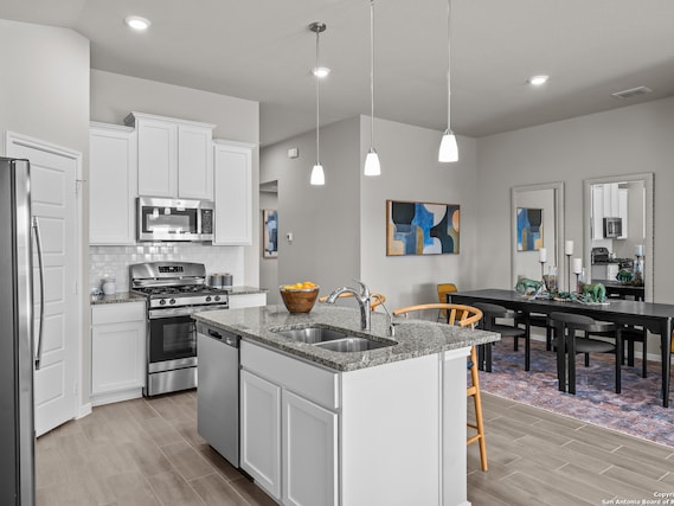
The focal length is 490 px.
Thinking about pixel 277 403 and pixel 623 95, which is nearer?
pixel 277 403

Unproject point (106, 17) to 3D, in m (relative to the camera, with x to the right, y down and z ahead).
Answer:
(-1.58, -1.61, 3.32)

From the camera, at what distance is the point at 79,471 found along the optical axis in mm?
2808

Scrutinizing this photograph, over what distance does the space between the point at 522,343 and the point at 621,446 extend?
130 inches

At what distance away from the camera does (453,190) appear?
6982 mm

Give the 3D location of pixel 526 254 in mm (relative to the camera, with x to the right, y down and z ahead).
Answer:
(2590, 16, 6783)

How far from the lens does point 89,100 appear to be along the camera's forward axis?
12.9 ft

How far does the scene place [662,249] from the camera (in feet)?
17.8

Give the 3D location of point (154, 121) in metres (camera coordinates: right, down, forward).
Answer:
(-1.59, -1.14, 4.23)

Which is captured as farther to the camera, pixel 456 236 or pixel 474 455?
pixel 456 236

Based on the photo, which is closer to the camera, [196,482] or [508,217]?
[196,482]

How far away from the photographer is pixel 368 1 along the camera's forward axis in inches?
126

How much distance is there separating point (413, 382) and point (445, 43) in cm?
284

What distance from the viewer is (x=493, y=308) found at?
4818 mm

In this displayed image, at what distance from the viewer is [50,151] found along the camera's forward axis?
3.33 meters

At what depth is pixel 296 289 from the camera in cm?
297

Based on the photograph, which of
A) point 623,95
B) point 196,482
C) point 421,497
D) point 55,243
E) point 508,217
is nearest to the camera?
point 421,497

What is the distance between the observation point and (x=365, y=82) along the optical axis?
472 centimetres

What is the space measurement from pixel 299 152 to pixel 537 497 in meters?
5.39

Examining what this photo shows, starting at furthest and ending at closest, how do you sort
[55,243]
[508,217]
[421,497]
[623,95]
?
[508,217]
[623,95]
[55,243]
[421,497]

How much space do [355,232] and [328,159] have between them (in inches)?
44.1

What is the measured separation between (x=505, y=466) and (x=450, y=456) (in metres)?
0.81

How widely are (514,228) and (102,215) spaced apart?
5221 mm
